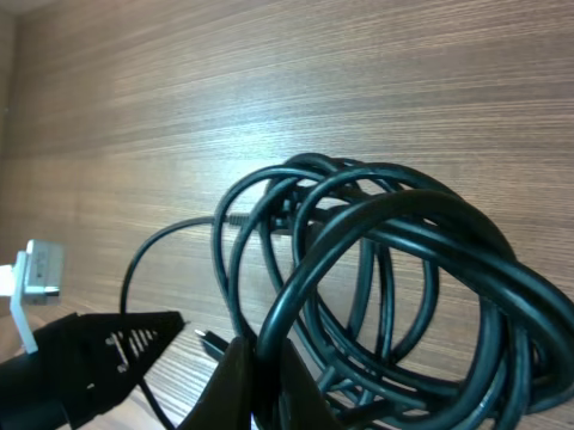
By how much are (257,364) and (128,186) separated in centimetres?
51.1

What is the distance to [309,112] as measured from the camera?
415 mm

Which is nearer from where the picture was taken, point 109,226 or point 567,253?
point 567,253

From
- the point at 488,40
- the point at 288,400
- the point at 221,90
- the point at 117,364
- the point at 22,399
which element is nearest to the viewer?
the point at 288,400

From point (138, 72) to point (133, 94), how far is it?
33 millimetres

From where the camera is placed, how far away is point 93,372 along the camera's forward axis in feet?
0.814

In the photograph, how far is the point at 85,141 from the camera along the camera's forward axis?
595 millimetres

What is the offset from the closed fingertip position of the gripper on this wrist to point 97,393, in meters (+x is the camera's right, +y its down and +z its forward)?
(-0.118, 0.082, 0.150)

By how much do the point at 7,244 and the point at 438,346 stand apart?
742 mm

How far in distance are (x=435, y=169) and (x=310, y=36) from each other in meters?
0.197

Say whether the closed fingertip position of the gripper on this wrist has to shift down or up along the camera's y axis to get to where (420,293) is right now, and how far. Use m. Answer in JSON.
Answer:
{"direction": "down", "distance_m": 0.035}

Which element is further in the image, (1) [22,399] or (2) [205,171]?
(2) [205,171]

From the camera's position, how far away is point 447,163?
0.349 m

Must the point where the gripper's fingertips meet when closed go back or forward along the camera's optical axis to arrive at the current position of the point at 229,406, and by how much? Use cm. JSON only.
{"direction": "back", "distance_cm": 3.4}

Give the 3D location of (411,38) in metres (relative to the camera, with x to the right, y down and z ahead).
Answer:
(0.117, -0.166, 0.369)

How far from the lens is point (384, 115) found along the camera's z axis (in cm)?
37.7

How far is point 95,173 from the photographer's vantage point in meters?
0.577

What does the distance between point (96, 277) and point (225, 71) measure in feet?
1.168

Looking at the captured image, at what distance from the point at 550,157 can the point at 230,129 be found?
12.51 inches

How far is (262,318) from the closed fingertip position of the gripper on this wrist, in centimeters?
34.3

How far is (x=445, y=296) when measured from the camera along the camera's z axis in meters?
0.345

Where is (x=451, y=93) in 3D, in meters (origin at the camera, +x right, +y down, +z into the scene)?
(0.145, -0.108, 0.351)

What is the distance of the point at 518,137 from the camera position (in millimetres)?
326

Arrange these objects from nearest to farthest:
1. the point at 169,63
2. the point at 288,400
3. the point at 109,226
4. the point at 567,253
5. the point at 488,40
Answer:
the point at 288,400 → the point at 567,253 → the point at 488,40 → the point at 169,63 → the point at 109,226

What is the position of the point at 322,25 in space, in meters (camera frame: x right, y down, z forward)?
(0.037, -0.201, 0.412)

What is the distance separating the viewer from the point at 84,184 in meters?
0.589

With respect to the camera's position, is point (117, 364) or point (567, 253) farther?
point (567, 253)
